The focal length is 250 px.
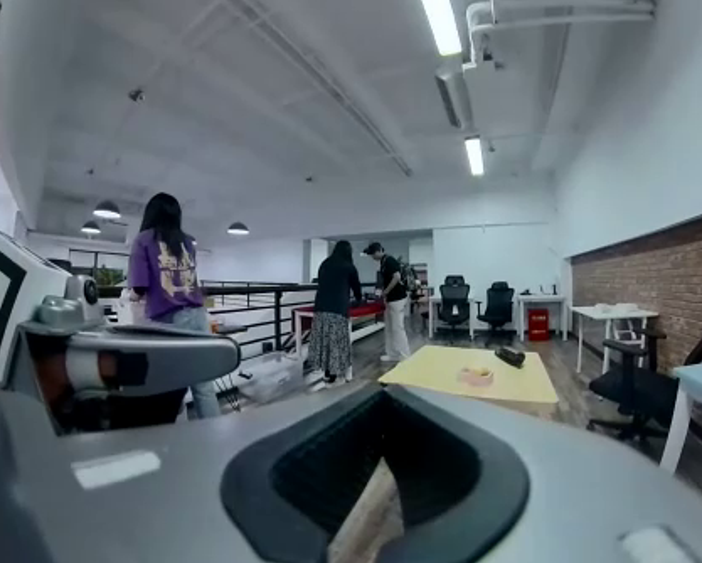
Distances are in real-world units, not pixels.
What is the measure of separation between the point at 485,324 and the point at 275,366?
3905 mm

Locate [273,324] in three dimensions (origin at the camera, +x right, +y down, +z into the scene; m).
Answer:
(-0.971, 0.539, 3.156)

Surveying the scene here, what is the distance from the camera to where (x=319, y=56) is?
2238 millimetres

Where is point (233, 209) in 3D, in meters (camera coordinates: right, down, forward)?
(-3.112, -1.818, 6.290)

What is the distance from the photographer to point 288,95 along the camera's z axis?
3.02 metres

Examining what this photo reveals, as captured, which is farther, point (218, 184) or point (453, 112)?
point (218, 184)

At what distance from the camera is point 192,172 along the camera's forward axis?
546.4cm

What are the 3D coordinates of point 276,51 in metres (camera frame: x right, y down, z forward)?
(-0.935, -2.577, 2.234)

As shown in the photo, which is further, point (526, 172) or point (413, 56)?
point (526, 172)

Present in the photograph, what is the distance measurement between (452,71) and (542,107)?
1.66 meters

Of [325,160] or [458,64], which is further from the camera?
[325,160]

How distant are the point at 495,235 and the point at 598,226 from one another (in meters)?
2.29

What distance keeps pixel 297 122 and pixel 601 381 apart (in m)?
4.76

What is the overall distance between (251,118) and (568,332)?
6.50m

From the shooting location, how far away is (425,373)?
0.96 m

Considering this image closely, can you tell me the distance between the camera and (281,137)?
4.11 meters

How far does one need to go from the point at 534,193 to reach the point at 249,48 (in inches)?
204.69

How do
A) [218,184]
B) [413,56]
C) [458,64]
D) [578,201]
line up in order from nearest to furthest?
[458,64]
[413,56]
[578,201]
[218,184]

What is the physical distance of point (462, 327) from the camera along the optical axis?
491.2cm

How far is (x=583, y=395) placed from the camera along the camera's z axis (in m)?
1.66

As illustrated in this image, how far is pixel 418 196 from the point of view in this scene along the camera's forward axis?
5.22 m

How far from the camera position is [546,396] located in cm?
62.9

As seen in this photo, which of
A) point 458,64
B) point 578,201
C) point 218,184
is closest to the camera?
point 458,64
